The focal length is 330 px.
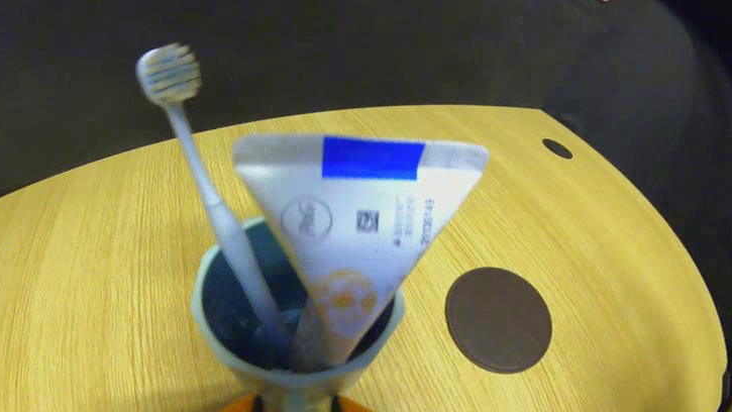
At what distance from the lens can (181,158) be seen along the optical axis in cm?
34.4

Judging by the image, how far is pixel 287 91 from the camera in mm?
382

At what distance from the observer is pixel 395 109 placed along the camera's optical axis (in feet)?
1.523

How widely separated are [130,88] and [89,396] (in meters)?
0.359

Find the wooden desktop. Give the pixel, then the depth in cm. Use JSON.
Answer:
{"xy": [55, 331], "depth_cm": 15.1}

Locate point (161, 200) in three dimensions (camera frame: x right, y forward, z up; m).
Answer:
(-0.209, 0.286, 0.014)

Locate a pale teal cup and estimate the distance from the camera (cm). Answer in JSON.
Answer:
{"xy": [268, 380], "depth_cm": 9.4}

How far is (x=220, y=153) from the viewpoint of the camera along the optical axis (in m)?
0.350

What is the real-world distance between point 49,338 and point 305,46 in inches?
17.04

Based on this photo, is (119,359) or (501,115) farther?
(501,115)

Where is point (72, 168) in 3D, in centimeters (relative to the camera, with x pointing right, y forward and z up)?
(-38.9, 30.4, 8.3)

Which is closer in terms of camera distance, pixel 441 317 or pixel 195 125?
pixel 441 317

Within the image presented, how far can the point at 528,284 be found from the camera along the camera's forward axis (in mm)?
256

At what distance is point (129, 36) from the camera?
22.9cm

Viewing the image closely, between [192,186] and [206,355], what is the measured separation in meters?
0.211

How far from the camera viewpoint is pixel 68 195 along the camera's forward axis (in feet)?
0.891

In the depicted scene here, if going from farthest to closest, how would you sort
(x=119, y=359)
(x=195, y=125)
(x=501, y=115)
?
1. (x=501, y=115)
2. (x=195, y=125)
3. (x=119, y=359)

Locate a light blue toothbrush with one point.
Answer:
(217, 215)

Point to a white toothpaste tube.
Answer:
[356,220]

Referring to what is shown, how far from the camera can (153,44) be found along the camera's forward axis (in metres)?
0.253

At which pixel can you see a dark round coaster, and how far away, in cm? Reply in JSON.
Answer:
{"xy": [498, 319], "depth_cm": 22.5}

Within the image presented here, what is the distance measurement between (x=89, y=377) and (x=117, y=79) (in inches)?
13.60
